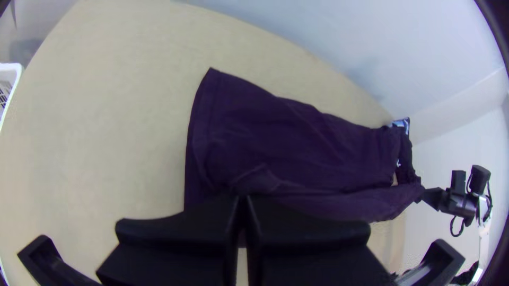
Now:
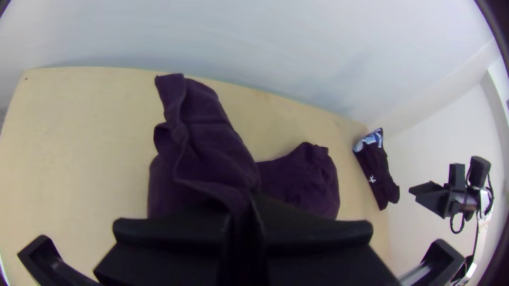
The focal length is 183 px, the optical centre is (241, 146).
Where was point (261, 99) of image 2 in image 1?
[309, 58]
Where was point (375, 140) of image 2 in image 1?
[403, 125]
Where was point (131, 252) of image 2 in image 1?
on the gripper
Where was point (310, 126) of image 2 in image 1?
[349, 95]
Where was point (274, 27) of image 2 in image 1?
out of view
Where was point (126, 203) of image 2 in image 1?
[179, 101]
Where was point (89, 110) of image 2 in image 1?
[154, 25]
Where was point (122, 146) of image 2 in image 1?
[185, 55]
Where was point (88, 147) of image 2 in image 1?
[149, 50]
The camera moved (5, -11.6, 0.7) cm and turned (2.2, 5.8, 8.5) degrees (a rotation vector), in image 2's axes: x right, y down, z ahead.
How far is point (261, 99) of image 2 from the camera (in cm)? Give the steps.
Match in image 1: (309, 58)
Lens distortion: too large to triangulate
Estimated depth ~ 41.4 cm
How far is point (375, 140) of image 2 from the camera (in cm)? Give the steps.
Match in image 1: (403, 125)
Lens distortion: too large to triangulate
Estimated depth ~ 51.2 cm
